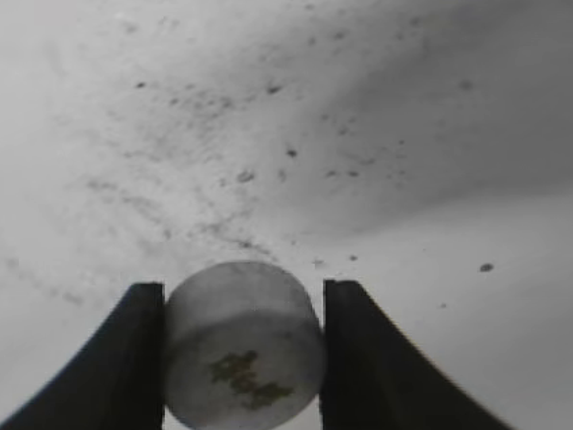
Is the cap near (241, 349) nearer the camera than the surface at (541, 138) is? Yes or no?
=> yes
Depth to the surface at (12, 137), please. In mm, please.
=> 152 millimeters
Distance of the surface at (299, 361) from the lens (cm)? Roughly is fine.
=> 11 centimeters
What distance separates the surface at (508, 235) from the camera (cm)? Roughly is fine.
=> 15 centimeters
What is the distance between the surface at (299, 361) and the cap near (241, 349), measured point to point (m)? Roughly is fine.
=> 0.01 meters
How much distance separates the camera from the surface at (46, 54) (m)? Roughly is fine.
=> 0.14 meters
